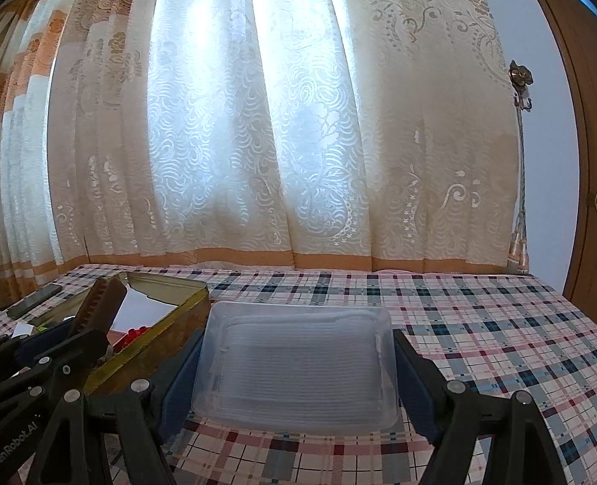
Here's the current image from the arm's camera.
Query: Which object, the surface at 103,94 or the surface at 481,327, has more distance to the camera?
Result: surface at 103,94
Query: Which object, the surface at 444,279 or the checked tablecloth at 485,318, has more distance to the camera?
Result: surface at 444,279
Query: Which object, the surface at 225,260 or the surface at 315,379, has more distance to the camera?
Result: surface at 225,260
Query: What is the Euclidean distance between the surface at 315,379 and the checked tablecloth at 485,318? (Unit: mm) Roughly is fine.
Result: 328
Query: Next, the distance between the surface at 225,260 and the surface at 444,279. (Unit: mm) Roughly is fine.
Result: 431
